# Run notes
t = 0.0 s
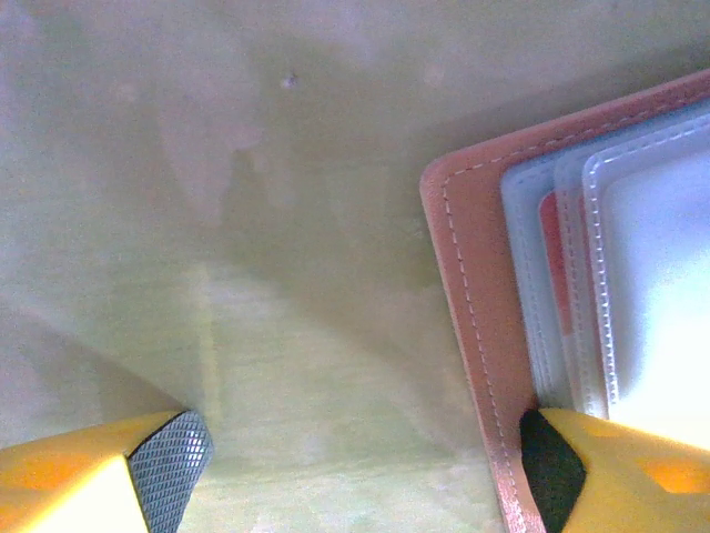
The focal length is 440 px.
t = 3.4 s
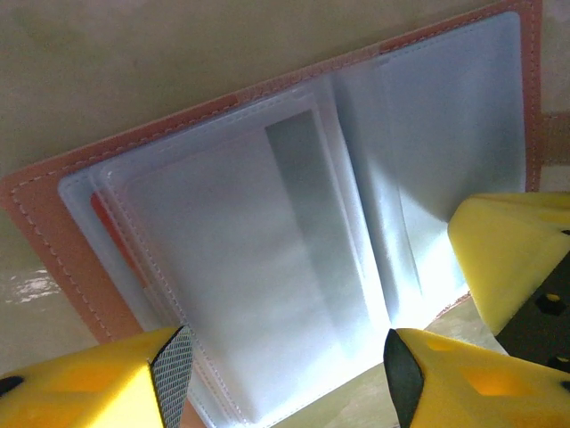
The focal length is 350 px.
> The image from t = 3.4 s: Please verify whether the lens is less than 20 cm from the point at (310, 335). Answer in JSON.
{"result": true}
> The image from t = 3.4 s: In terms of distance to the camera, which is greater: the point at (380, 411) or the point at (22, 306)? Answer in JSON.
{"result": "point at (380, 411)"}
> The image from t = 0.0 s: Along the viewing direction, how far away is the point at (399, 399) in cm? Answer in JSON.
{"result_cm": 9.1}
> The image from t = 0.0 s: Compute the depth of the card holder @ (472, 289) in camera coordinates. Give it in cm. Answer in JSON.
{"result_cm": 8.1}
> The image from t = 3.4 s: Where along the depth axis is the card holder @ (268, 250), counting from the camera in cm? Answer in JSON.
{"result_cm": 9.9}
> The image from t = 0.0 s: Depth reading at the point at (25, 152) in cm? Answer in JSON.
{"result_cm": 7.0}
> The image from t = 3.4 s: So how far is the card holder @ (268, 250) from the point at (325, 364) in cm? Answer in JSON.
{"result_cm": 5.1}
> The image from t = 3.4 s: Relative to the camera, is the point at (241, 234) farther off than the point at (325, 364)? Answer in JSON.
{"result": false}
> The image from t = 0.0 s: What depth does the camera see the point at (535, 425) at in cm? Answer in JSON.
{"result_cm": 8.5}
